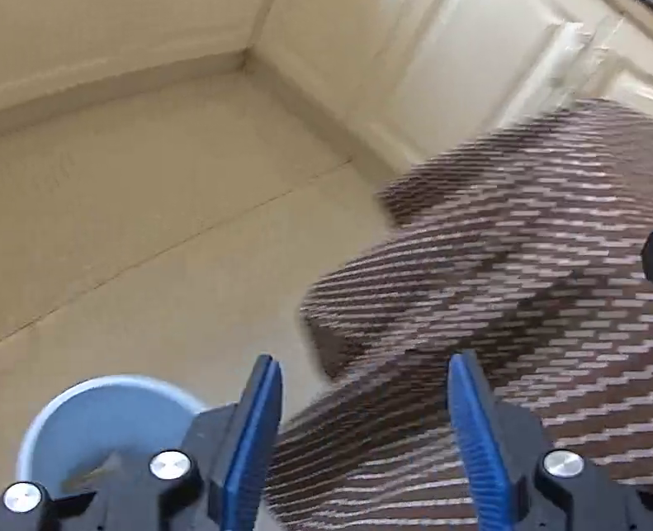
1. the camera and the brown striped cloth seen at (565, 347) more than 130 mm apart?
yes
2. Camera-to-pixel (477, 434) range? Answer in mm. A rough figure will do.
about 94 mm
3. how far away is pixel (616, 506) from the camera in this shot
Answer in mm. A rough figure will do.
about 65 mm
